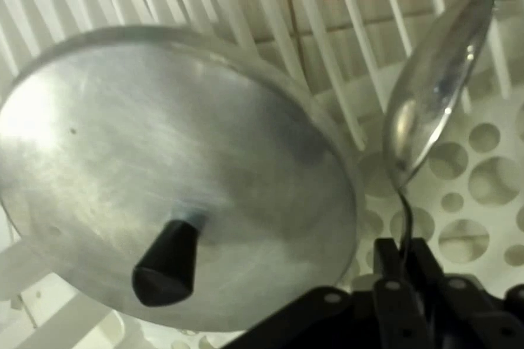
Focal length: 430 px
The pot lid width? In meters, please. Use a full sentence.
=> The true width of the pot lid is 0.147 metres.
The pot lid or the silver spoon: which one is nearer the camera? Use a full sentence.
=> The pot lid and the silver spoon differ in depth, and the closer of them is the silver spoon.
